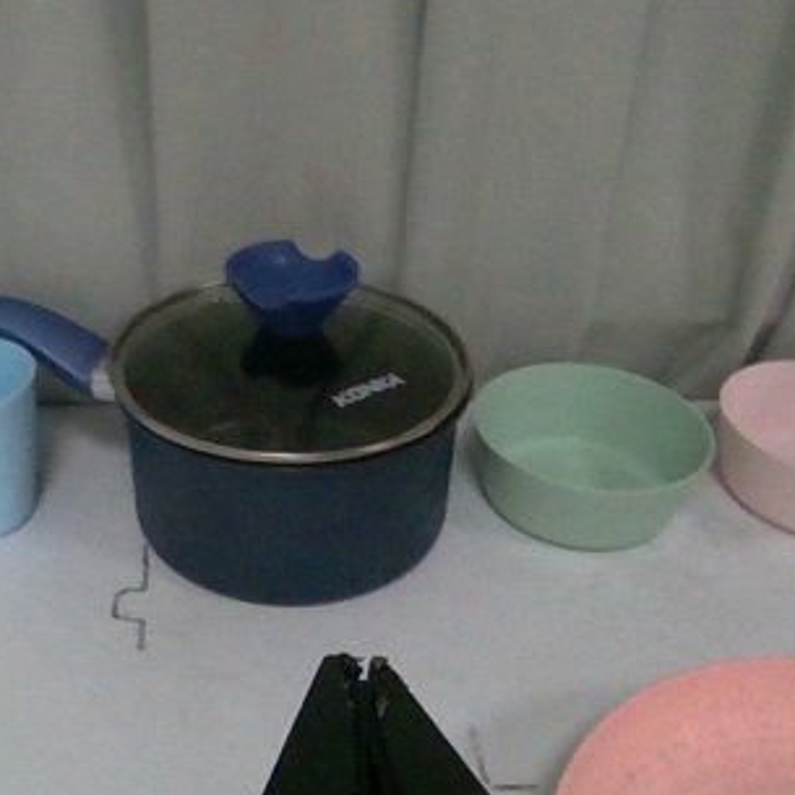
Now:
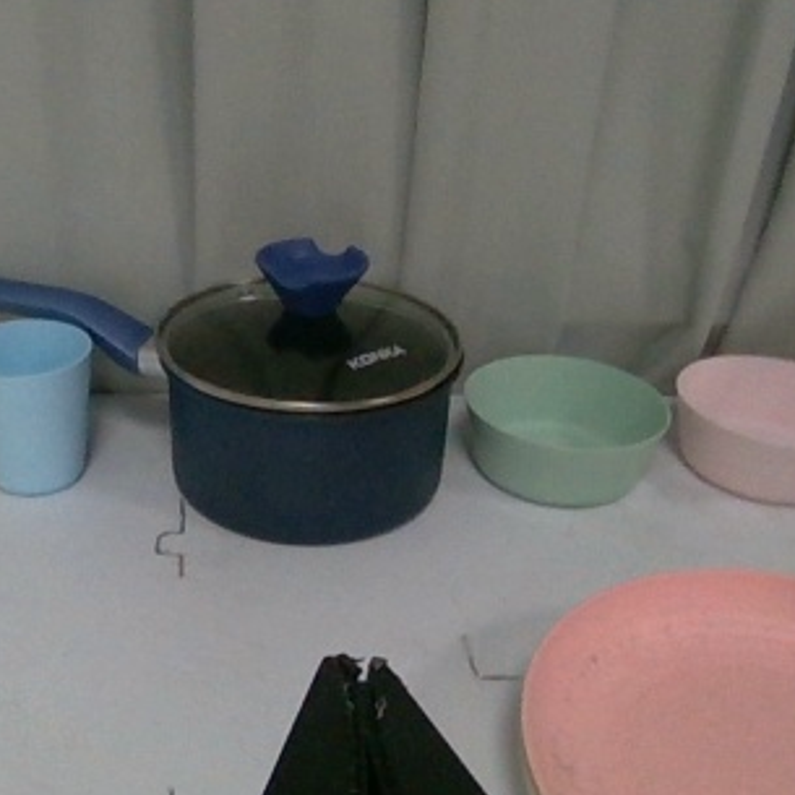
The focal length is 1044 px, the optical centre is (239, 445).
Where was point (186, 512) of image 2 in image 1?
[150, 561]
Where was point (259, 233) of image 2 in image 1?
[232, 228]
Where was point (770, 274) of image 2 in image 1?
out of view
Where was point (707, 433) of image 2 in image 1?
[757, 462]
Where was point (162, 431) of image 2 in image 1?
[124, 457]
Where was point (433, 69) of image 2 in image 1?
[438, 34]
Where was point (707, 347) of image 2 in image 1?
[754, 348]
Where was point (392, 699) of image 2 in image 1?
on the gripper
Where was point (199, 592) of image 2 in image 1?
[161, 671]
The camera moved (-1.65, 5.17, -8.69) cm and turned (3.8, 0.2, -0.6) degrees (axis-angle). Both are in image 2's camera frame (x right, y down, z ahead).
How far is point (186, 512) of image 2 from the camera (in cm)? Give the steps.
Same point in image 1: (150, 561)
Lens distortion: small
Without the rotation = (150, 561) rotated by (-3.8, -0.2, 0.6) degrees = (144, 631)
Disparity in y = 631 - 512 = 119 px
Pixels from centre = 631 - 445 = 186 px
Depth = (focal length * move down - pixels from centre * move ahead) / disparity = (1044 * 5.17 - 186 * (-8.69)) / 119 = (5397.48 - (-1616.34)) / 119 = 7013.82 / 119 = 58.9 cm
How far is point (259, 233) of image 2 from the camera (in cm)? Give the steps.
Same point in image 1: (232, 228)
Lens distortion: small
Without the rotation = (232, 228) rotated by (-3.8, -0.2, 0.6) degrees = (230, 299)
Disparity in y = 299 - 233 = 66 px
Pixels from centre = 299 - 445 = -146 px
Depth = (focal length * move down - pixels from centre * move ahead) / disparity = (1044 * 5.17 - (-146) * (-8.69)) / 66 = (5397.48 - 1268.74) / 66 = 4128.74 / 66 = 62.6 cm
